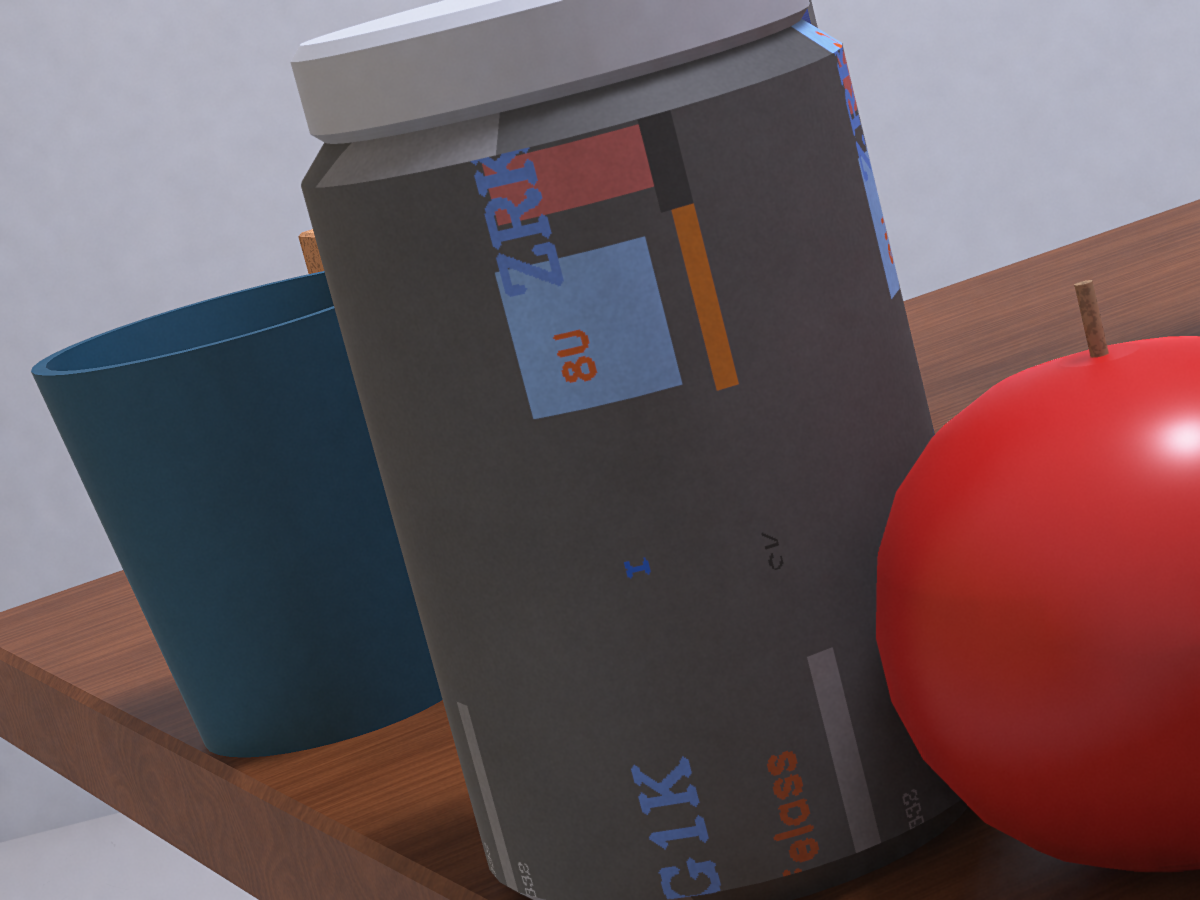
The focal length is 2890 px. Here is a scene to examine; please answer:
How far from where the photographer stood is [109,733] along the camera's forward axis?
0.65 meters

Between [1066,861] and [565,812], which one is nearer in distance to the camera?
[1066,861]

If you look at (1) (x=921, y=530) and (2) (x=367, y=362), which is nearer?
(1) (x=921, y=530)

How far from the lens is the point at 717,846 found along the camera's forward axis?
41.5cm

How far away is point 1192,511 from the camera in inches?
14.27

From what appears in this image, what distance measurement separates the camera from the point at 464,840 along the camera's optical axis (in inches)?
19.24

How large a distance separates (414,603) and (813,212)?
0.18 m

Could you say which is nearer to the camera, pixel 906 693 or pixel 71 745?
pixel 906 693

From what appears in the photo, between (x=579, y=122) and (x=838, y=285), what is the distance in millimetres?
46

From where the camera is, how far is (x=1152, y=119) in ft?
9.15

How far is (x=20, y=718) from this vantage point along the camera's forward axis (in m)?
0.73

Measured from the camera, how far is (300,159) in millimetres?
2782

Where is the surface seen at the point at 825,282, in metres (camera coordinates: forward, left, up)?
(0.412, -0.032, 0.024)

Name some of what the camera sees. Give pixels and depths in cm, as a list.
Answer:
- jar [634, 428]: 40.3 cm

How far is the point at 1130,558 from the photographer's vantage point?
1.188ft

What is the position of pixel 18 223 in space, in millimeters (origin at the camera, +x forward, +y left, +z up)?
(2789, 561, 218)

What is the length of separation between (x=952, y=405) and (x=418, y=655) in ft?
0.68

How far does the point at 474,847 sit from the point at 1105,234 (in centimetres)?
49.6
